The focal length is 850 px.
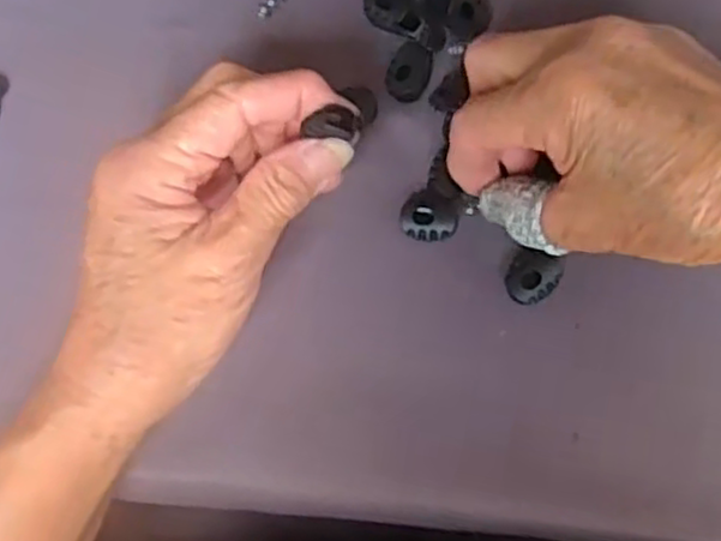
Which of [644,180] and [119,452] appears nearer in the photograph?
[644,180]

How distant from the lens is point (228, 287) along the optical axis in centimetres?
27.8

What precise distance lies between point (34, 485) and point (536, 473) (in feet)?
0.550

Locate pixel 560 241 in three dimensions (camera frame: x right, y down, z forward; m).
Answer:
(0.068, -0.010, 0.282)

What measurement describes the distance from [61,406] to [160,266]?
0.174ft

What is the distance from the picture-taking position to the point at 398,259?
0.328 m

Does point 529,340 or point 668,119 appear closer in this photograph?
point 668,119

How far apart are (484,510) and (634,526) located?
53 millimetres

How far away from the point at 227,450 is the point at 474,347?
0.324 ft

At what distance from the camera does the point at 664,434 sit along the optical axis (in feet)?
0.972

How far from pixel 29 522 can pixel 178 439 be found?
0.192ft

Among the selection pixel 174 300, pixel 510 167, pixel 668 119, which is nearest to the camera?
pixel 668 119

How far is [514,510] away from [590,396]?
0.050 metres

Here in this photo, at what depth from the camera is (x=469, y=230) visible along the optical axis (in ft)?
1.065

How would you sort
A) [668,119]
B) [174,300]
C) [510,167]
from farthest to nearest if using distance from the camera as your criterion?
[510,167] > [174,300] > [668,119]

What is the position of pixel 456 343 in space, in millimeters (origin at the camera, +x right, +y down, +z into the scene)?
(37, 28, 322)

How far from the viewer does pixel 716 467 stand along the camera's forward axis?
290 mm

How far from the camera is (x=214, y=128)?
275 mm

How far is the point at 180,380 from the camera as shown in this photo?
0.924ft

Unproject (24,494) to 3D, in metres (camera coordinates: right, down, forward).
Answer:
(-0.103, 0.069, 0.277)

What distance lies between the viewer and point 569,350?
1.023 ft

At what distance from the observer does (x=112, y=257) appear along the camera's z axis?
0.894ft

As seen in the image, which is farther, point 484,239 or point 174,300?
point 484,239
